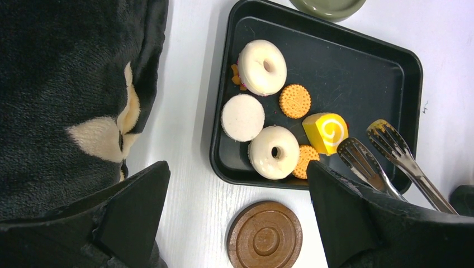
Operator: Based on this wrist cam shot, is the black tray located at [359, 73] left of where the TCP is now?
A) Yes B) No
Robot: B) No
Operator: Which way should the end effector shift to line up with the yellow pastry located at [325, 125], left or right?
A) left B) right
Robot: B) right
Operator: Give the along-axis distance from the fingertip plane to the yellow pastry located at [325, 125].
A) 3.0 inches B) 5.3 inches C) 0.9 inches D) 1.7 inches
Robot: B) 5.3 inches
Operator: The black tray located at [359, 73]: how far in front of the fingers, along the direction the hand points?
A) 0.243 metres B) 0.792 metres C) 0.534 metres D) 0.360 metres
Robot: A) 0.243 metres
